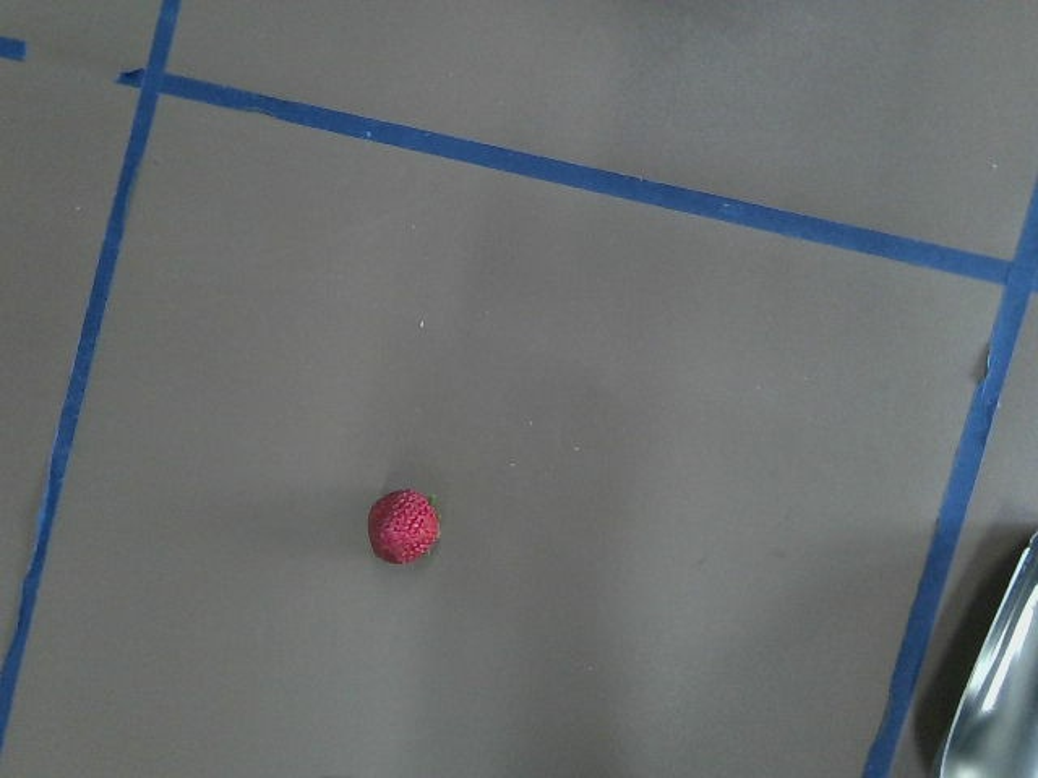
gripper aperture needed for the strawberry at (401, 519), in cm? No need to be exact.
My estimate is 3 cm.
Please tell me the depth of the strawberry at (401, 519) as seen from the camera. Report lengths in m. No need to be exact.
The camera is 0.32 m from the strawberry at (401, 519).
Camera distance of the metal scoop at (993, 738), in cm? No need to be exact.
Estimated at 30 cm.
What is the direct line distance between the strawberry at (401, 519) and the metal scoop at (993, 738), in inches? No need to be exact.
roughly 10 in
